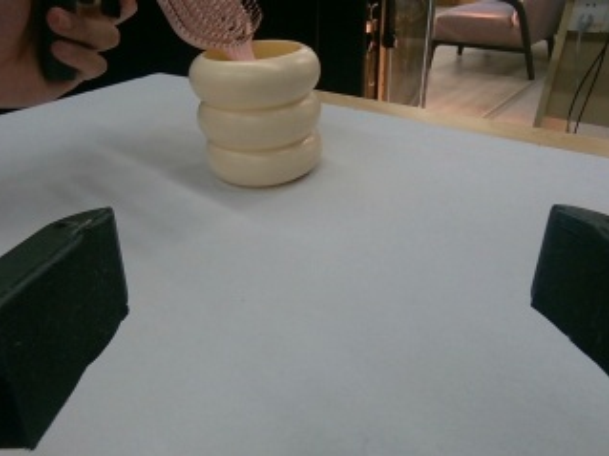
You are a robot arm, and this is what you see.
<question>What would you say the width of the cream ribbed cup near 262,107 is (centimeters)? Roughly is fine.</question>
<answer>10 centimeters</answer>
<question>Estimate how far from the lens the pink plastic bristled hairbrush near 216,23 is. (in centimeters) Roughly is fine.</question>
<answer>32 centimeters</answer>
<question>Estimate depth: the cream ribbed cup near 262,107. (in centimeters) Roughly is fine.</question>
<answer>30 centimeters</answer>
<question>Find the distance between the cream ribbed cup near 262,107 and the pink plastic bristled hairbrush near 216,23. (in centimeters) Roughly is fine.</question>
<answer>8 centimeters</answer>
